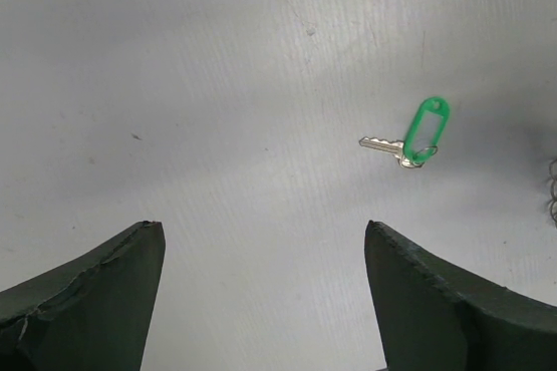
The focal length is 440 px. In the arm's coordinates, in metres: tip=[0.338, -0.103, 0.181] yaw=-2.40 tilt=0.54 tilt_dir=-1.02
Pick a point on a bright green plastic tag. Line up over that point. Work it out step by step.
Bright green plastic tag: at (434, 112)
Going straight down, the gripper lands at: (239, 120)
Gap right in the image ≈ 0.139 m
Gap up in the image ≈ 0.004 m
Image right, in the arm's axes = (cos(yaw), sin(yaw)) = (cos(-2.40), sin(-2.40)) = (-0.737, -0.675)
Image up, in the arm's axes = (-sin(yaw), cos(yaw)) = (0.675, -0.737)
Move = gap right × image right + gap up × image up = 0.139 × (-0.737, -0.675) + 0.004 × (0.675, -0.737) = (-0.100, -0.097) m
New position = tip + move = (0.338, -0.103) + (-0.100, -0.097) = (0.238, -0.200) m
Distance to move = √((-0.100)² + (-0.097)²) = 0.139 m
Lined up before moving (within 0.02 m)? 0.139 ≥ 0.02, so no
